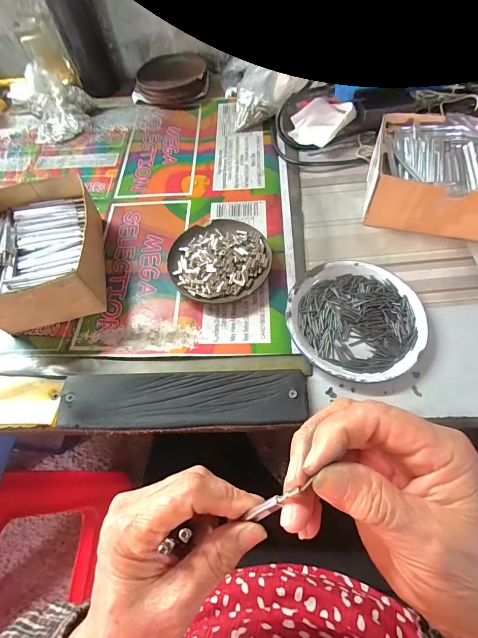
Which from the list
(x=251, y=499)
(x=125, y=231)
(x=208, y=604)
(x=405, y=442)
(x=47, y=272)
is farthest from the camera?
(x=125, y=231)

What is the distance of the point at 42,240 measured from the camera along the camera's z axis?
0.381m

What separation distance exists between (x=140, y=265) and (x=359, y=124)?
0.378 metres

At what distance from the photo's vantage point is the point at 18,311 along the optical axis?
0.327m

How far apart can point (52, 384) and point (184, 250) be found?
198 millimetres

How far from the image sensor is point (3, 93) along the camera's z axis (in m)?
0.579

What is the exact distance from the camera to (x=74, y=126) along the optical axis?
509mm

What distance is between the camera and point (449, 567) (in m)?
0.137

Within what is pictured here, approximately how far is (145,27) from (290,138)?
31.9 centimetres

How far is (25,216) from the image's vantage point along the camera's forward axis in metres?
0.390

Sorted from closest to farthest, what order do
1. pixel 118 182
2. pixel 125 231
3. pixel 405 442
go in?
pixel 405 442
pixel 125 231
pixel 118 182

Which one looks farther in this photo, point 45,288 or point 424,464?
point 45,288

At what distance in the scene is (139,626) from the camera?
0.523 feet

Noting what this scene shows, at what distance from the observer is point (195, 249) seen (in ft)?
1.255

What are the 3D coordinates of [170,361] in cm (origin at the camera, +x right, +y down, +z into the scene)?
(-6.9, 4.3, 33.6)

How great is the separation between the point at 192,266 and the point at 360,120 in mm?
347

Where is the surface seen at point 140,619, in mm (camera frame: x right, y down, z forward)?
(-47, 144, 160)

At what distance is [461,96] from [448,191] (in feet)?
0.930

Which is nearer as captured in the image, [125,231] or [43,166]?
[125,231]

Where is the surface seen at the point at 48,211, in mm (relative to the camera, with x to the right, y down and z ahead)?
(-225, -127, 395)

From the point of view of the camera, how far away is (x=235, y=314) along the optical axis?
14.04 inches

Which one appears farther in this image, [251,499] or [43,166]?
[43,166]

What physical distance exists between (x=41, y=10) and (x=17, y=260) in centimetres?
45.5
